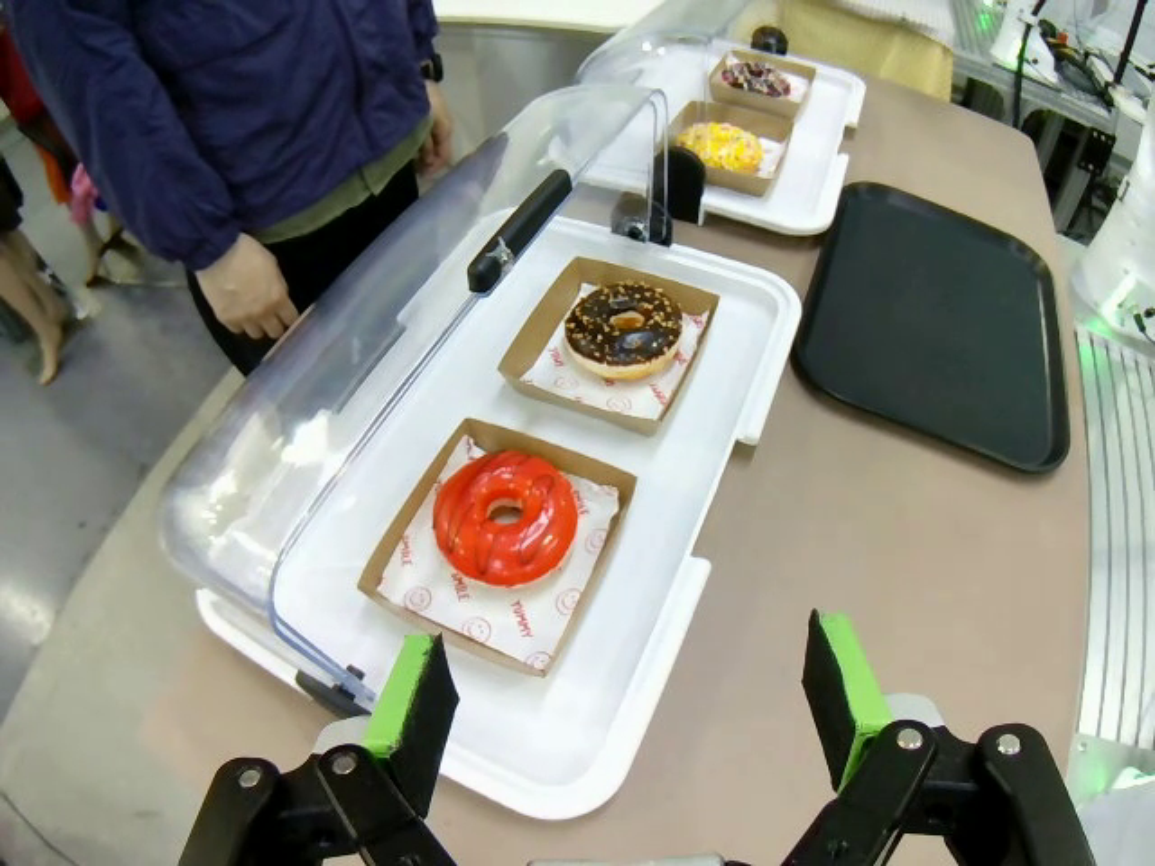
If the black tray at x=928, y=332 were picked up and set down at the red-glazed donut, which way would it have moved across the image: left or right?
Left
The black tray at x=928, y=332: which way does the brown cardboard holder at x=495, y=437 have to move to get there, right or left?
Right
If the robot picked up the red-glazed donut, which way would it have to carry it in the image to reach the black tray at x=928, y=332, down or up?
Up
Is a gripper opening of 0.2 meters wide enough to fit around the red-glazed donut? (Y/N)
Y
